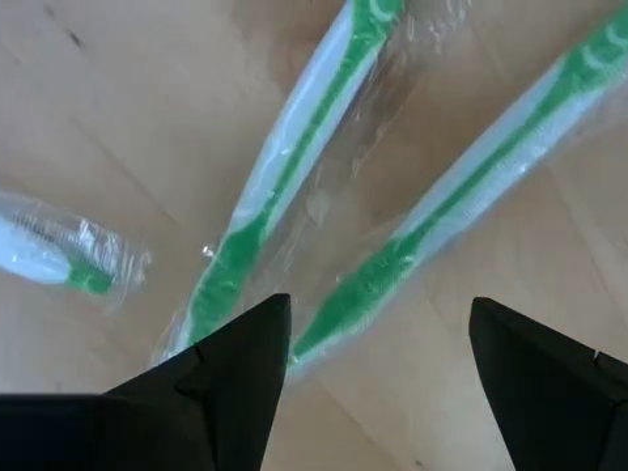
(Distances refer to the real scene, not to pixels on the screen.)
| measured distance pixel x=407, y=365 to pixel x=382, y=433 | 3 centimetres |
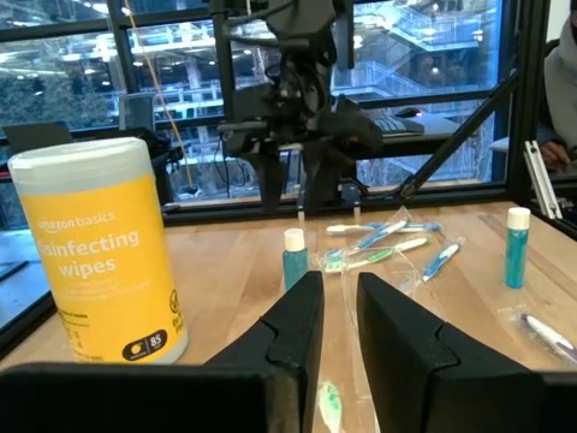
| measured distance pixel x=102, y=27 to pixel x=146, y=212 | 363 centimetres |
